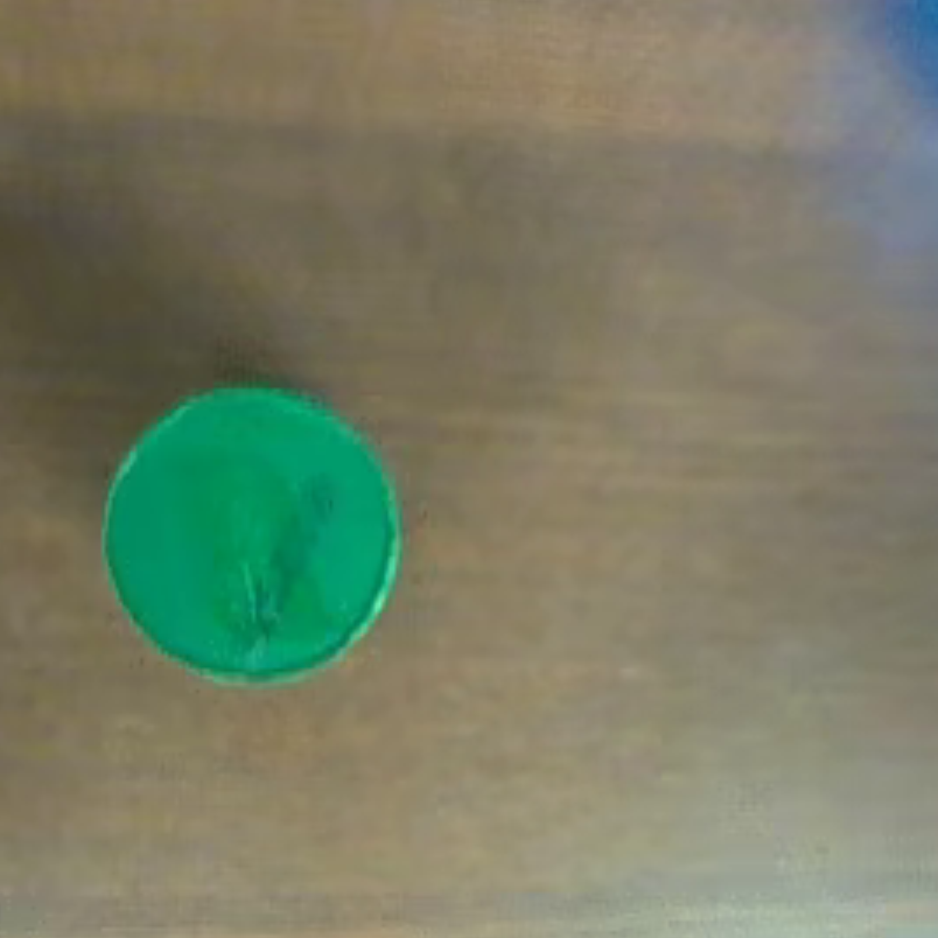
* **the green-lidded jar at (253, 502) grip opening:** 7 cm
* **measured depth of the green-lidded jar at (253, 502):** 26 cm
